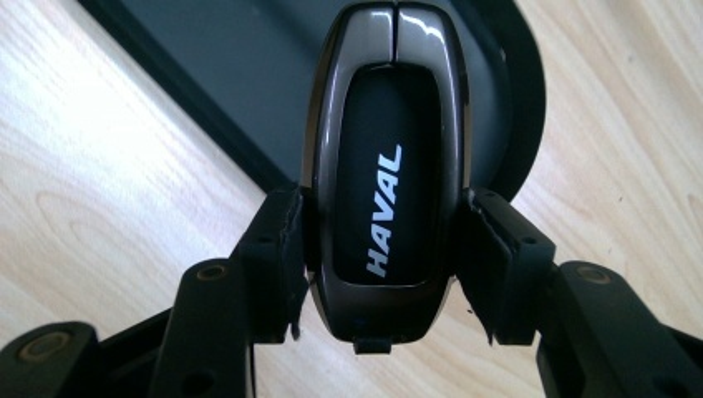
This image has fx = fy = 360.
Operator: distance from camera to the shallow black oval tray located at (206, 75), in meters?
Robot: 0.188 meters
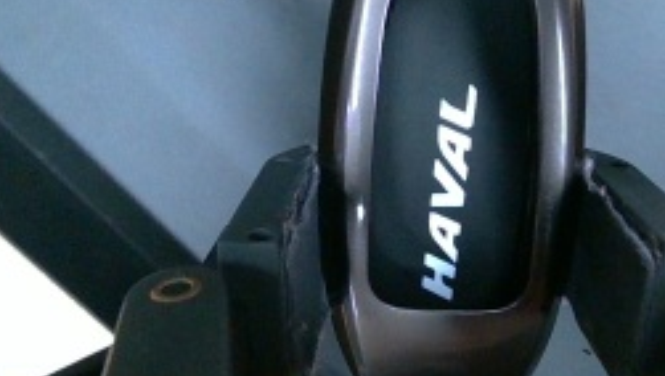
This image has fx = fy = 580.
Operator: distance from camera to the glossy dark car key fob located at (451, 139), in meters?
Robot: 0.077 meters
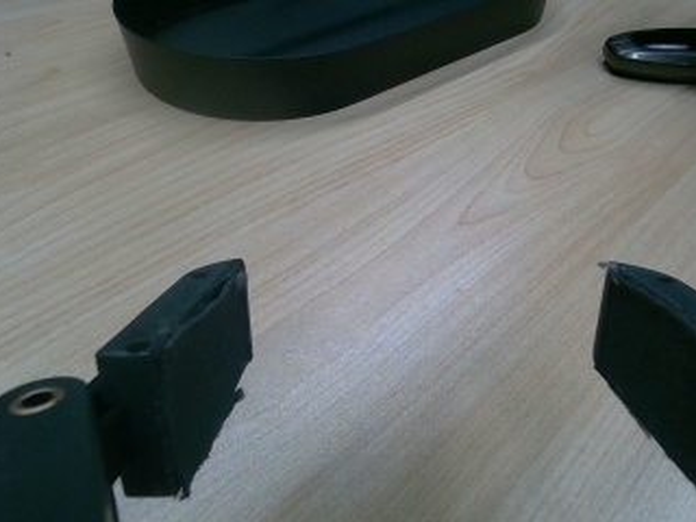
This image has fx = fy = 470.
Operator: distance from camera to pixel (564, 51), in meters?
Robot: 0.287 meters
